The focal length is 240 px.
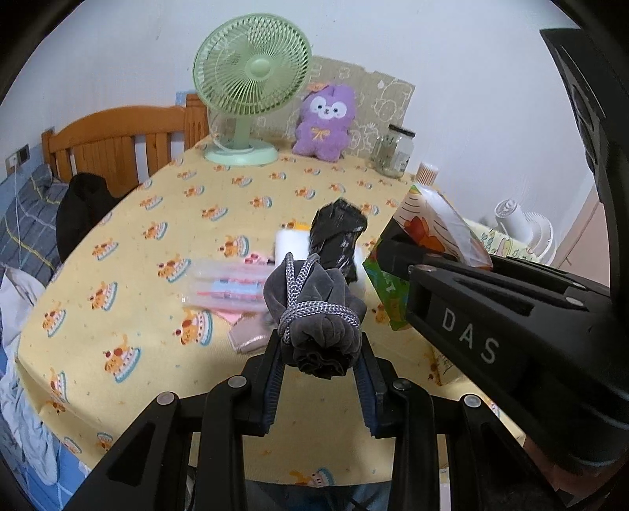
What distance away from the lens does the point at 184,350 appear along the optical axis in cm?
17.0

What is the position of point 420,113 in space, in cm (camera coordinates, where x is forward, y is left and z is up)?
(54.5, -30.1, 47.0)

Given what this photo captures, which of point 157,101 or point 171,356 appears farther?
point 157,101

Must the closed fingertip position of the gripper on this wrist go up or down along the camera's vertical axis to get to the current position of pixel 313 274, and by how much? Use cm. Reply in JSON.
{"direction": "up", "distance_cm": 3.5}

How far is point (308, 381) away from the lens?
17.8 cm

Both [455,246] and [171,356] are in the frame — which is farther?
[171,356]

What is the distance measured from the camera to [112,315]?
16.8cm

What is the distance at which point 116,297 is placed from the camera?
0.181 metres

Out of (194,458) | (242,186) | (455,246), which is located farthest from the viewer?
(242,186)

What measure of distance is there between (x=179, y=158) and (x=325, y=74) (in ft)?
1.421

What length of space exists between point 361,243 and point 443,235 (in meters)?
0.233

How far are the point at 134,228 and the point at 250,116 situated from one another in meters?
0.294

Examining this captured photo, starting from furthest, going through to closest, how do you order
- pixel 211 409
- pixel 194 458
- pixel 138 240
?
pixel 138 240, pixel 194 458, pixel 211 409

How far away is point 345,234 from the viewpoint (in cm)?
20.5

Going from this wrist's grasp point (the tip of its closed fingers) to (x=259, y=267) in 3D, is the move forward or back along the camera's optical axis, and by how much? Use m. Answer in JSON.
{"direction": "forward", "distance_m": 0.077}

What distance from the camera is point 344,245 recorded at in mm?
203

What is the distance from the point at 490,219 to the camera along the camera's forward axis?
0.769 meters

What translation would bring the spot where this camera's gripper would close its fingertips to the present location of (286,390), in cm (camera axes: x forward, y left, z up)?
(3.8, 2.3, -5.4)

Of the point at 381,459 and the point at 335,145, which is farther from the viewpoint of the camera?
the point at 335,145

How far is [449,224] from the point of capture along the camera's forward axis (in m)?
0.097

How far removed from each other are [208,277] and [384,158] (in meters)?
0.548

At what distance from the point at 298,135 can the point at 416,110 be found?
35.5 centimetres

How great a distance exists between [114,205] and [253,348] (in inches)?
32.92

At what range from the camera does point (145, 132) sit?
0.529 meters

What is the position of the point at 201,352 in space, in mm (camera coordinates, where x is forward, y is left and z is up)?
(173, 94, -63)

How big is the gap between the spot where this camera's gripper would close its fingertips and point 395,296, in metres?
0.050

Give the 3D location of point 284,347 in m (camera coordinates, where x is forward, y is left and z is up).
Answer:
(0.100, 0.014, -0.031)
